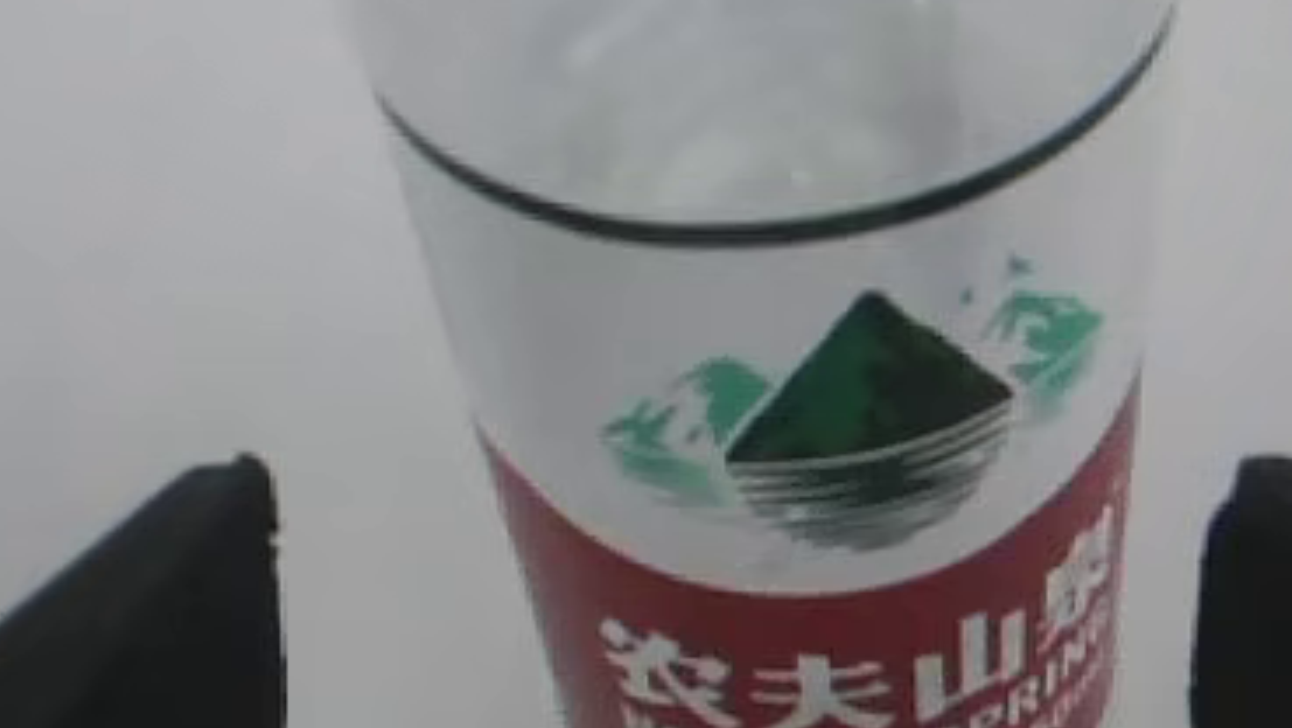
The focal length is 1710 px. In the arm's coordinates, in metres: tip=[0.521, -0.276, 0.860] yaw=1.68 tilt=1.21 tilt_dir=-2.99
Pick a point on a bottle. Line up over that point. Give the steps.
Bottle: pixel (789, 404)
Going straight down, the gripper lands at: (742, 609)
Gap right in the picture ≈ 0.004 m
Gap up in the picture ≈ 0.004 m
Picture right, in the arm's axes = (cos(yaw), sin(yaw)) = (cos(1.68), sin(1.68)) = (-0.109, 0.994)
Picture up, in the arm's axes = (-sin(yaw), cos(yaw)) = (-0.994, -0.109)
Move = gap right * picture right + gap up * picture up = 0.004 * (-0.109, 0.994) + 0.004 * (-0.994, -0.109) = (-0.004, 0.004) m
New position = tip + move = (0.521, -0.276) + (-0.004, 0.004) = (0.517, -0.272) m
Distance to move = sqrt((-0.004)^2 + 0.004^2) = 0.006 m
Lined up before the move (within 0.02 m)? 0.006 < 0.02, so yes
